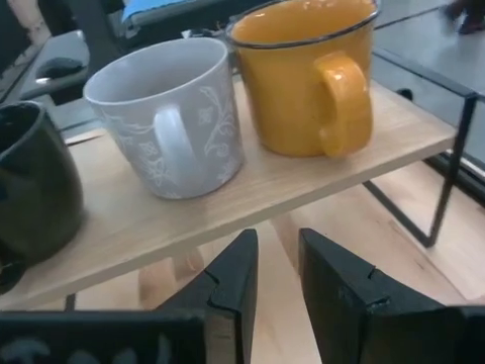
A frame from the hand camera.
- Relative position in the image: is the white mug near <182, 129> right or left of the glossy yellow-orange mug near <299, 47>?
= left
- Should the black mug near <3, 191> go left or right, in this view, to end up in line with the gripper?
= right
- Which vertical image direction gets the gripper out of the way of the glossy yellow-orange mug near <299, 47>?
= down
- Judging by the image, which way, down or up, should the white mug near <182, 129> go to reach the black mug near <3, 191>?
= down
